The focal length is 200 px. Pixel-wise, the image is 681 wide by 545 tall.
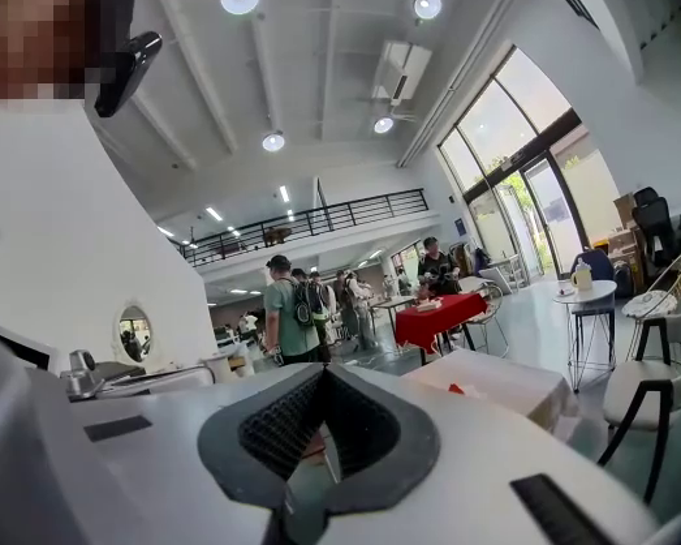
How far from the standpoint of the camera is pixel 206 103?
10.758 ft

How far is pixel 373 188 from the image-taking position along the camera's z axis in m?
5.87

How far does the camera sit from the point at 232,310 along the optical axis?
25.248ft

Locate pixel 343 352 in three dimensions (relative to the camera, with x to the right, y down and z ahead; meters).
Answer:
(0.063, 1.567, 3.696)

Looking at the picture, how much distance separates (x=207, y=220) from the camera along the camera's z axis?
715.8 centimetres

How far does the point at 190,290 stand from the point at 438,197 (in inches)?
251.34

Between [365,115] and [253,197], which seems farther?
[253,197]

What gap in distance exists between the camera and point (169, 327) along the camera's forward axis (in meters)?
1.86

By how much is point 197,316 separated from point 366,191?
216.86 inches

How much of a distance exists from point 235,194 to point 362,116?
14.853ft

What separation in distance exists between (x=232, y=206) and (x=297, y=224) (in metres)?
3.51

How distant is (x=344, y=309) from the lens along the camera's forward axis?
357.9cm

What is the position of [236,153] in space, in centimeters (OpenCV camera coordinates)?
(-324.9, -379.2, 514.1)

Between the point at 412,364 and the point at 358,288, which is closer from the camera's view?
the point at 412,364

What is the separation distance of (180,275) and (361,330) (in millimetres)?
3128

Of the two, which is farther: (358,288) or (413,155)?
(413,155)

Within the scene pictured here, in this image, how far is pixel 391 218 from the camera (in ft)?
17.46

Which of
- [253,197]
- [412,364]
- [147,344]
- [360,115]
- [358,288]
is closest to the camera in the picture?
[147,344]

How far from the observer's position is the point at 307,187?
7.12 meters

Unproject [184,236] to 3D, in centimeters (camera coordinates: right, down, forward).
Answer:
(-729.9, -167.7, 754.4)

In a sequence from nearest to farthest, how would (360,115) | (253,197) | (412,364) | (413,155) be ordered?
1. (412,364)
2. (360,115)
3. (413,155)
4. (253,197)

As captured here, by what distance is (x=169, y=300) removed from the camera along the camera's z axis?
2.02 meters

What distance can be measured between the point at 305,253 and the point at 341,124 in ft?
13.27
